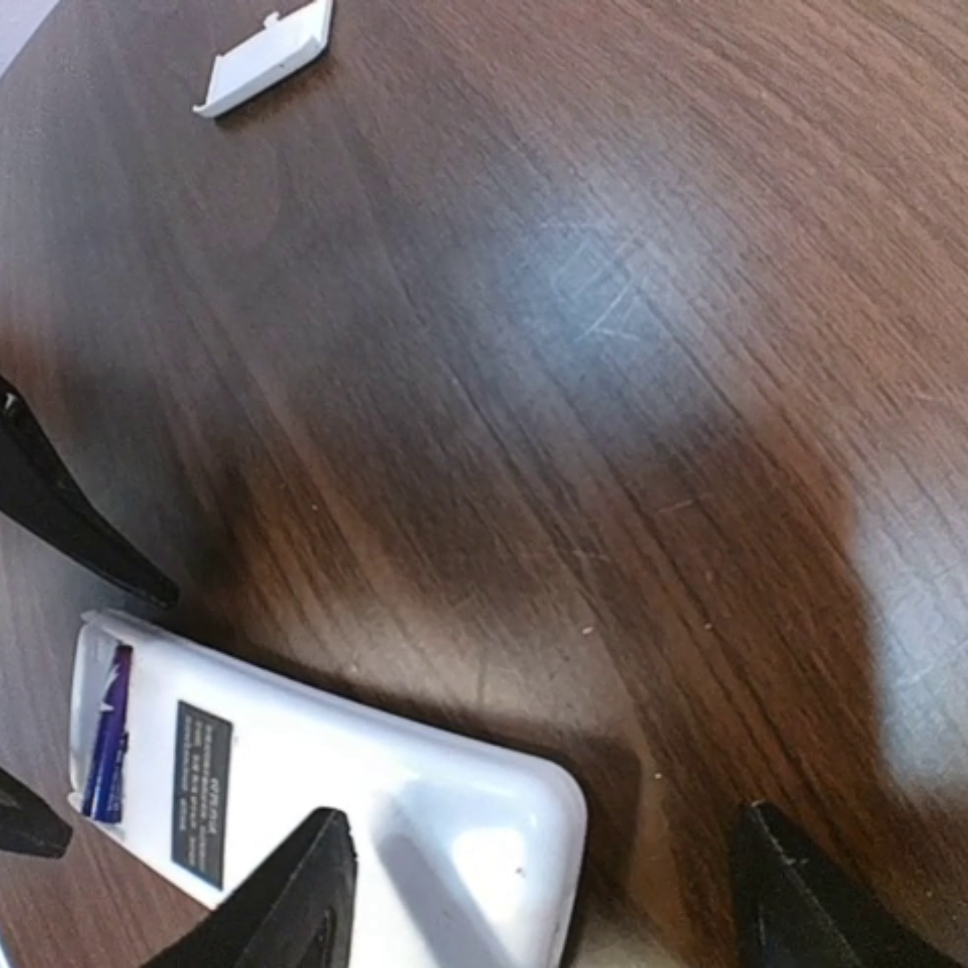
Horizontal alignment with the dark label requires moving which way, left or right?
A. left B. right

A

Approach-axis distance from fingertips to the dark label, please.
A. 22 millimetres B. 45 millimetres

A

